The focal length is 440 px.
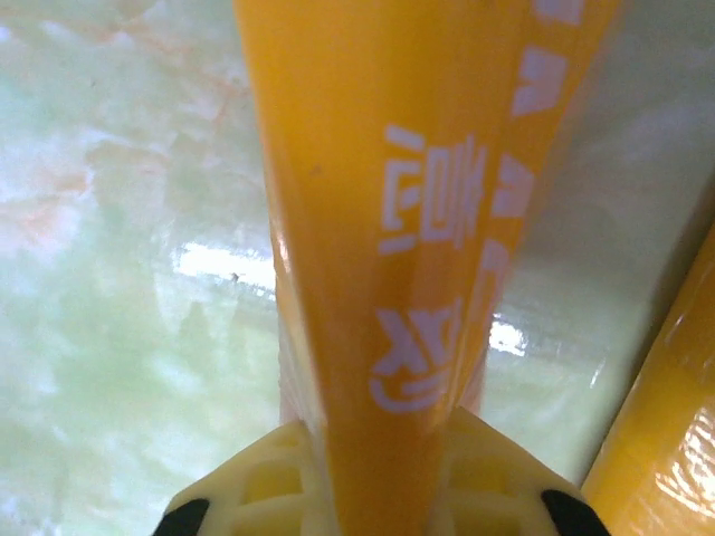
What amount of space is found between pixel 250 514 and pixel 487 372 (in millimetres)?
73

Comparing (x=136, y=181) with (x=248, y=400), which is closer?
(x=136, y=181)

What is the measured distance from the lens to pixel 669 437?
94 millimetres

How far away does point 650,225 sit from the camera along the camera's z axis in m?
0.093

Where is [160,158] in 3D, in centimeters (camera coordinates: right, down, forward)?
(-4.7, -2.6, 10.2)

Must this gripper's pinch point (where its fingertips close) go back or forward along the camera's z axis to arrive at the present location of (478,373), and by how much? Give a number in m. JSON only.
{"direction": "forward", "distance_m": 0.020}

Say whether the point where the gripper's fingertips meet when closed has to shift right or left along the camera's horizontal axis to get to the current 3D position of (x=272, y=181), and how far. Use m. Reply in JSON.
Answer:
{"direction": "left", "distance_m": 0.021}

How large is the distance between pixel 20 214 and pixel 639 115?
149mm

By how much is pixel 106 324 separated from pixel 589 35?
0.137 metres

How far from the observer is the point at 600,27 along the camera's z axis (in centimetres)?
8.1

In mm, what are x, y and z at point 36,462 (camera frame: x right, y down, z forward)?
(-114, 68, 152)

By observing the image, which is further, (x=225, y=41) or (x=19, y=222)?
(x=19, y=222)

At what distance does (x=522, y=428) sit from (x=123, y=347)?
0.379 feet

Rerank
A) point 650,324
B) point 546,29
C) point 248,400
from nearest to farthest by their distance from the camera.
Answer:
point 546,29
point 650,324
point 248,400

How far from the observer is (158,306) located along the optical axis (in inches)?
4.68

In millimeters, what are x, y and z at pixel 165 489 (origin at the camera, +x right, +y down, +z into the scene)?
(-67, 76, 148)

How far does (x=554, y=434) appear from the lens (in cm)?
11.7

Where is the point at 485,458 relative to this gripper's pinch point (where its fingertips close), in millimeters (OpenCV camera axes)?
(18, -6, -23)

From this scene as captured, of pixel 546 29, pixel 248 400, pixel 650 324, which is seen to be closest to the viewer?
pixel 546 29

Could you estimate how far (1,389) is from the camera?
0.140 m

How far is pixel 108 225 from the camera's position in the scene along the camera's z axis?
4.38 inches

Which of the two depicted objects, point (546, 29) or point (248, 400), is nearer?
point (546, 29)

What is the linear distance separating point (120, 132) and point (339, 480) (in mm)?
91

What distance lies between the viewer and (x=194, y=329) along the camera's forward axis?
120 mm

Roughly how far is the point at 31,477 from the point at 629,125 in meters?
0.213

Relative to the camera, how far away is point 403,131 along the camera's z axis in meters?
0.076

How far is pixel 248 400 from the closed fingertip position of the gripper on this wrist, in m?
0.049
